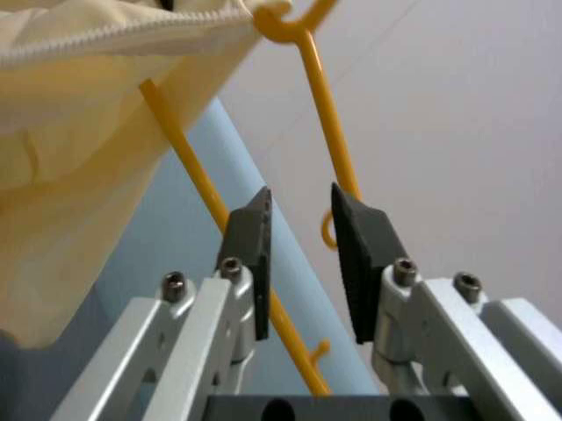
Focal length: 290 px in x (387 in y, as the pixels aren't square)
Q1. please estimate depth for the spot at pixel (x=335, y=46)
Report lengths in m.
A1. 0.704 m.

Q2. From this vantage point, how far off is the spot at pixel (x=452, y=29), in m?
A2. 0.645 m.

Q3. What's the range from the camera to the spot at pixel (x=87, y=337), in m?
A3. 0.503 m.

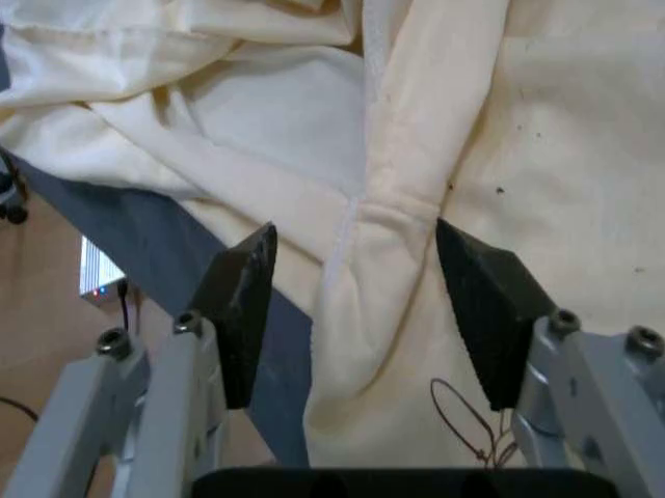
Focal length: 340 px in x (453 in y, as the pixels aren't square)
Q4. please estimate depth for the spot at pixel (x=38, y=320)
Report lengths in m.
A4. 0.830 m.

Q5. From this vantage point, how far off is the spot at pixel (x=423, y=125), in m?
A5. 0.150 m.

Q6. What's the range from the camera to the spot at pixel (x=337, y=339), in m?
A6. 0.152 m.

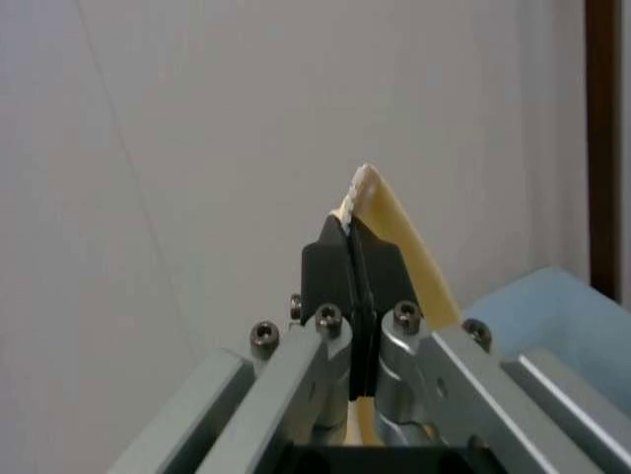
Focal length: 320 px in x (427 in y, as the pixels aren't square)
Q7. please estimate depth for the spot at pixel (x=264, y=252)
Report lengths in m.
A7. 0.519 m.

Q8. From this vantage point, how far off is the spot at pixel (x=147, y=87), in m?
A8. 0.482 m.

Q9. What's the range from the camera to the spot at pixel (x=450, y=244), in m?
A9. 0.558 m.

